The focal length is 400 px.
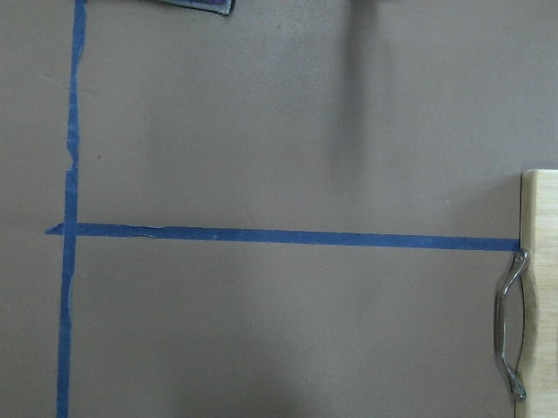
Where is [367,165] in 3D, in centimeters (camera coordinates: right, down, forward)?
(6.9, -3.3, 31.9)

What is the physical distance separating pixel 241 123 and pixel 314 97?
0.061 m

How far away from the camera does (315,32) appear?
1.043 feet

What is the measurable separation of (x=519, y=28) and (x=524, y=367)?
26.8 centimetres

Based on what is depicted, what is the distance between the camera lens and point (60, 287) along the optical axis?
1.035ft

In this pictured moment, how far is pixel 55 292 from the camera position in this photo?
0.315m

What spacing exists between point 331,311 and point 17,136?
28.3cm

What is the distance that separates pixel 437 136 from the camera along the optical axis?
1.050 ft

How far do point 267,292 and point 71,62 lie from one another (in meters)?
0.237

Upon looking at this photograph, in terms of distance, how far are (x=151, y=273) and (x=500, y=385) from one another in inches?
11.52

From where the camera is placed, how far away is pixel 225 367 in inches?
12.54

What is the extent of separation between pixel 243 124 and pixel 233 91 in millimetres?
27

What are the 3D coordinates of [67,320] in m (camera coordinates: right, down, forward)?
(-0.167, 0.088, 0.316)

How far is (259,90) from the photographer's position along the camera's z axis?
31.7 centimetres

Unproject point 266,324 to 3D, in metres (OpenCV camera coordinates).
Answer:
(-0.011, 0.092, 0.319)

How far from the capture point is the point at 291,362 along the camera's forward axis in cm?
32.0

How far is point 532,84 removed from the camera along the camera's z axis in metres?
0.321

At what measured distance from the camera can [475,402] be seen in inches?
12.67
